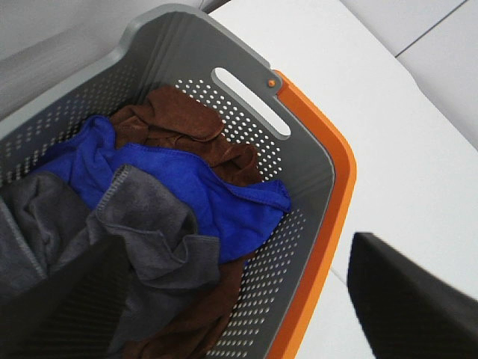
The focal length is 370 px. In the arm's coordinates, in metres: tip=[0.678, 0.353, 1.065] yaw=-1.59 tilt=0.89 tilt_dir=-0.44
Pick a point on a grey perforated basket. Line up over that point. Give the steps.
Grey perforated basket: at (246, 55)
Where the gripper would land: (86, 309)
Error right in the image ≈ 0.093 m
Error up in the image ≈ 0.242 m
Image right, in the arm's axes = (cos(yaw), sin(yaw)) = (cos(-1.59), sin(-1.59)) = (-0.019, -1.000)
Image up, in the arm's axes = (-sin(yaw), cos(yaw)) = (1.000, -0.019)
Move = error right * image right + error up * image up = 0.093 * (-0.019, -1.000) + 0.242 * (1.000, -0.019) = (0.240, -0.098) m
Target = tip + move = (0.678, 0.353) + (0.240, -0.098) = (0.918, 0.255) m
Length of the move = sqrt(0.240^2 + (-0.098)^2) = 0.259 m
Lined up already (within 0.02 m)? 0.259 >= 0.02, so no
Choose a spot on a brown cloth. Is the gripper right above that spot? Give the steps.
Brown cloth: at (180, 116)
Where the gripper would land: (86, 309)
Error right in the image ≈ 0.059 m
Error up in the image ≈ 0.211 m
Image right, in the arm's axes = (cos(yaw), sin(yaw)) = (cos(-1.59), sin(-1.59)) = (-0.019, -1.000)
Image up, in the arm's axes = (-sin(yaw), cos(yaw)) = (1.000, -0.019)
Move = error right * image right + error up * image up = 0.059 * (-0.019, -1.000) + 0.211 * (1.000, -0.019) = (0.210, -0.063) m
Target = tip + move = (0.678, 0.353) + (0.210, -0.063) = (0.888, 0.290) m
Length of the move = sqrt(0.210^2 + (-0.063)^2) = 0.219 m
Lined up (within 0.02 m)? 0.219 >= 0.02, so no
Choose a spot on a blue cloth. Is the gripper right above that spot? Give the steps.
Blue cloth: at (202, 191)
Where the gripper would land: (86, 309)
Error right in the image ≈ 0.101 m
Error up in the image ≈ 0.132 m
Image right, in the arm's axes = (cos(yaw), sin(yaw)) = (cos(-1.59), sin(-1.59)) = (-0.019, -1.000)
Image up, in the arm's axes = (-sin(yaw), cos(yaw)) = (1.000, -0.019)
Move = error right * image right + error up * image up = 0.101 * (-0.019, -1.000) + 0.132 * (1.000, -0.019) = (0.130, -0.104) m
Target = tip + move = (0.678, 0.353) + (0.130, -0.104) = (0.808, 0.249) m
Length of the move = sqrt(0.130^2 + (-0.104)^2) = 0.166 m
Lined up (within 0.02 m)? 0.166 >= 0.02, so no
